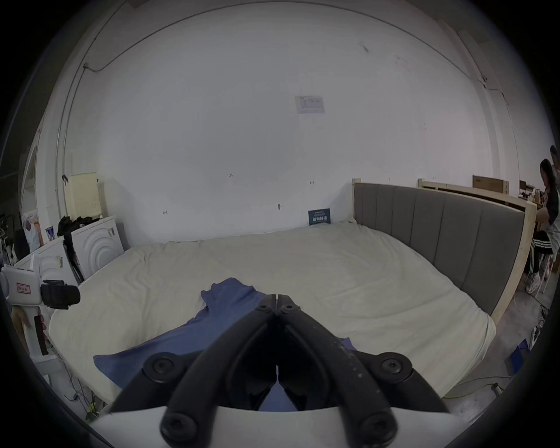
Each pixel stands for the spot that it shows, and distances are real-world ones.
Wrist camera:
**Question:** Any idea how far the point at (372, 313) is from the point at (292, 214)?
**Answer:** 98.0 centimetres

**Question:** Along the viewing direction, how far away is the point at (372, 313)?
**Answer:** 37.3 centimetres

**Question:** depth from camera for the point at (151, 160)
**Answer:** 108.2 centimetres

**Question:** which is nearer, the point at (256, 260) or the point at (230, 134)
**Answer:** the point at (256, 260)

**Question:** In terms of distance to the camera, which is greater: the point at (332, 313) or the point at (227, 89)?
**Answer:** the point at (227, 89)

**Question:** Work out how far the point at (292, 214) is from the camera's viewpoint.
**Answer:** 128.3 centimetres

